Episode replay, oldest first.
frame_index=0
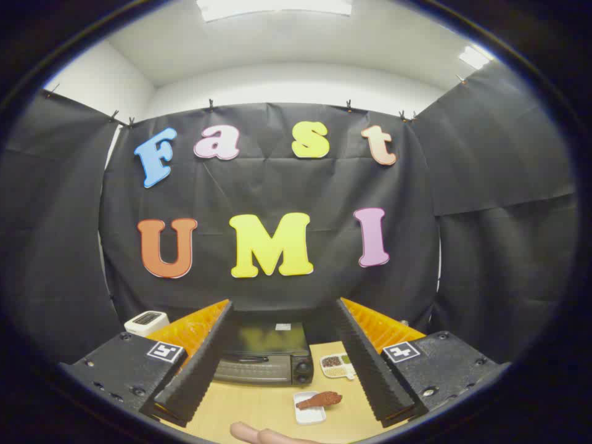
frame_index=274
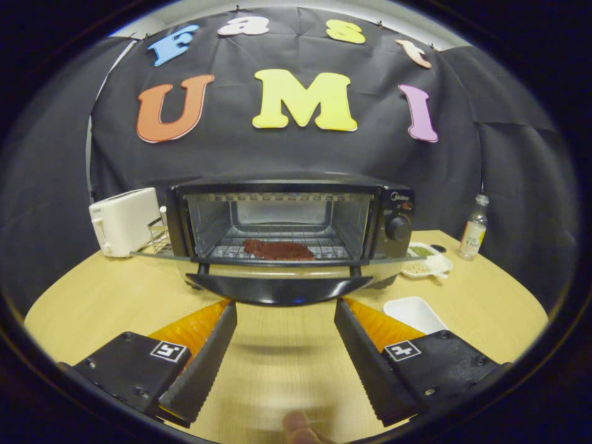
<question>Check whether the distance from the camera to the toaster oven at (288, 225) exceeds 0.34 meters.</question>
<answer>Yes</answer>
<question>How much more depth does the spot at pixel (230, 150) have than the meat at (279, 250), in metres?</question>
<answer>The gap is 0.251 meters.</answer>
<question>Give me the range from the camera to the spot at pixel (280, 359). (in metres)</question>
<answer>That's 0.170 meters.</answer>
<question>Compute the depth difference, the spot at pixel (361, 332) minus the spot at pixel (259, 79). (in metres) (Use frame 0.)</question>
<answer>Depth difference is -1.289 meters.</answer>
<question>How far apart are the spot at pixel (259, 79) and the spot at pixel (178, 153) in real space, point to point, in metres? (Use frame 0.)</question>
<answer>The distance is about 1.304 meters.</answer>
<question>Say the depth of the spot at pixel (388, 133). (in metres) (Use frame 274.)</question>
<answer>I'd estimate 0.582 meters.</answer>
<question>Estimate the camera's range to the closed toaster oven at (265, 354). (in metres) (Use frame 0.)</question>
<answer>0.398 meters from the camera.</answer>
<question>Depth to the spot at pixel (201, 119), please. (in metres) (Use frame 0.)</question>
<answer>0.886 meters, roughly.</answer>
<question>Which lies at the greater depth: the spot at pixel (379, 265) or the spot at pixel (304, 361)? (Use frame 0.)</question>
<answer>Farther: the spot at pixel (379, 265)</answer>
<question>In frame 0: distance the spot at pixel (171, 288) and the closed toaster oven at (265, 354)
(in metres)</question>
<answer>About 0.580 meters apart.</answer>
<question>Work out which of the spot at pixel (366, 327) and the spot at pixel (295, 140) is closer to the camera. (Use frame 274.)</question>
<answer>Should be the spot at pixel (366, 327).</answer>
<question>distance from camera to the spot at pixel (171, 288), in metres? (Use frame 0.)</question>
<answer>About 0.714 meters from the camera.</answer>
